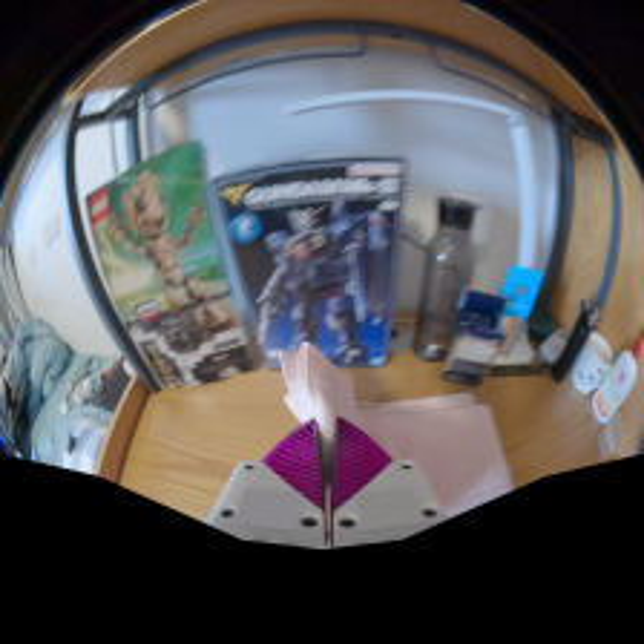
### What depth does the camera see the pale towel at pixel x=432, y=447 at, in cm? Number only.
26.6

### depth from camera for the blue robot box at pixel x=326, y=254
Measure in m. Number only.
0.268

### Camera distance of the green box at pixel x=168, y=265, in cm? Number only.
28.3

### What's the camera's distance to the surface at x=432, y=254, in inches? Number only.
11.9

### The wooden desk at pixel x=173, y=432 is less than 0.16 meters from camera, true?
no

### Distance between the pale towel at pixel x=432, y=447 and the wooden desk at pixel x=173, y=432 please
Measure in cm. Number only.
37.9

